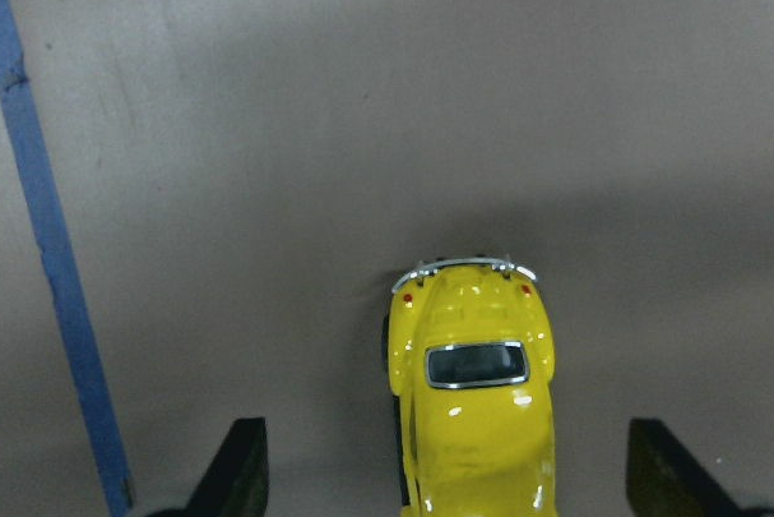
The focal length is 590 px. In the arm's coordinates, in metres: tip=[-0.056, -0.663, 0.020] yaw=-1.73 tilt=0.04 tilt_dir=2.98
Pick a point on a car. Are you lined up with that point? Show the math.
Car: pixel (467, 331)
Spot straight below the gripper: (441, 433)
Offset right in the picture ≈ 0.006 m
Offset up in the picture ≈ 0.029 m
Picture right, in the arm's axes = (cos(yaw), sin(yaw)) = (cos(-1.73), sin(-1.73)) = (-0.159, -0.987)
Picture up, in the arm's axes = (-sin(yaw), cos(yaw)) = (0.987, -0.159)
Move = offset right × picture right + offset up × picture up = 0.006 × (-0.159, -0.987) + 0.029 × (0.987, -0.159) = (0.028, -0.011) m
Target = tip + move = (-0.056, -0.663) + (0.028, -0.011) = (-0.028, -0.674) m
Distance to move = √(0.028² + (-0.011)²) = 0.030 m
Lined up (within 0.02 m)? 0.030 ≥ 0.02, so no
